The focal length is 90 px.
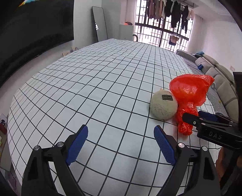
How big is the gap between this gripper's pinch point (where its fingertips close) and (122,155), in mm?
58

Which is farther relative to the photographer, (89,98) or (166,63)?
(166,63)

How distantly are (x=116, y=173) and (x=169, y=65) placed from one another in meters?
0.54

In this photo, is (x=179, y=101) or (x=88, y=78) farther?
(x=88, y=78)

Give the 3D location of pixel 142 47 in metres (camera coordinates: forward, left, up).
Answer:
(0.674, -0.176, 0.450)

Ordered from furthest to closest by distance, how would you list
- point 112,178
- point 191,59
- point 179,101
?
point 191,59
point 179,101
point 112,178

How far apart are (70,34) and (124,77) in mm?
1446

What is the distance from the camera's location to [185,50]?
103.18 inches

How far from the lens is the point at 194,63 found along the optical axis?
190.3cm

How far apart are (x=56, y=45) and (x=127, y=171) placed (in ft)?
4.89

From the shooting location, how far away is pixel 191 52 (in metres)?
2.39

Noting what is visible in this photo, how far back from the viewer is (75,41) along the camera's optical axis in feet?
4.10

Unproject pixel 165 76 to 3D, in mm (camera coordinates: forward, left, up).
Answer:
(347, -187, 105)

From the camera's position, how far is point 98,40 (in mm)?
1635

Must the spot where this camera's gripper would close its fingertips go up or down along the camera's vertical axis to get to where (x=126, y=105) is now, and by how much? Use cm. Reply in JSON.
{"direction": "up", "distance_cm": 2.3}

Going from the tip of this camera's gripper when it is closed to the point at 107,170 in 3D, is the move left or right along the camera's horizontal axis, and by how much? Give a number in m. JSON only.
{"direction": "left", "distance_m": 0.021}

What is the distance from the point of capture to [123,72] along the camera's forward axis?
1.077 feet

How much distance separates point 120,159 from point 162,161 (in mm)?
78

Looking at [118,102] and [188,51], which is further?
[188,51]

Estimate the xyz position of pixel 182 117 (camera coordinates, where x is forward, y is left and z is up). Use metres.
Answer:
(0.150, -0.120, -0.033)

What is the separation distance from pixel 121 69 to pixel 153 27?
12.365 feet

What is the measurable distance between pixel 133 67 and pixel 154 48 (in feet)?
1.92

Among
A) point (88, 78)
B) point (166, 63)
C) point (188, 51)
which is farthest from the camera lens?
point (188, 51)

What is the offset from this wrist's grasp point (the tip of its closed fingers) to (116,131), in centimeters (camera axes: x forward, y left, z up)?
(3.9, 0.8, -2.4)

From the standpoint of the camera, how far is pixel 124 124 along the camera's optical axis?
0.18m

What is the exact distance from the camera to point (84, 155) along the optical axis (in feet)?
0.43

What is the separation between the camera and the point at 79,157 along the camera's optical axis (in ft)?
0.41
